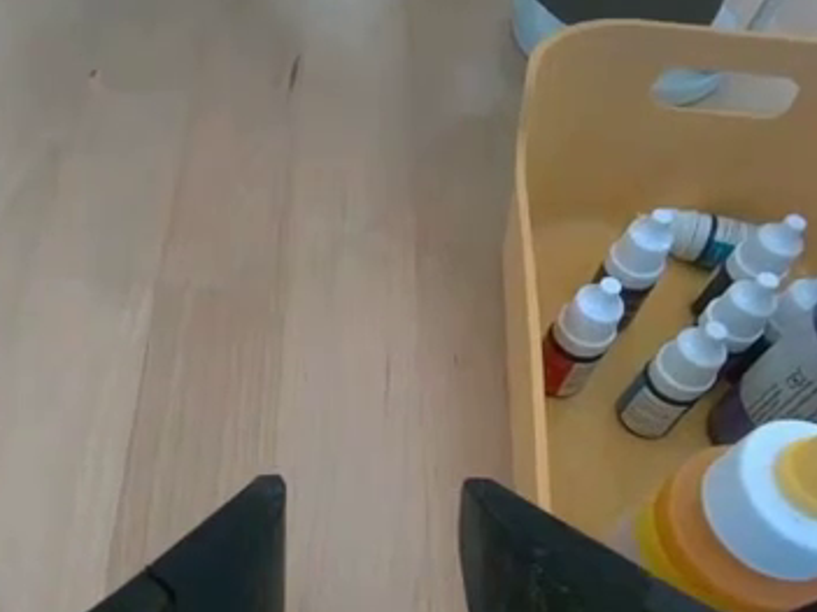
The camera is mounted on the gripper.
What's the actual width across the white-capped bottle near (673, 380)? Tell me briefly. 0.017 m
The white-capped bottle near (673, 380) length? Tell me briefly. Around 0.042 m long.
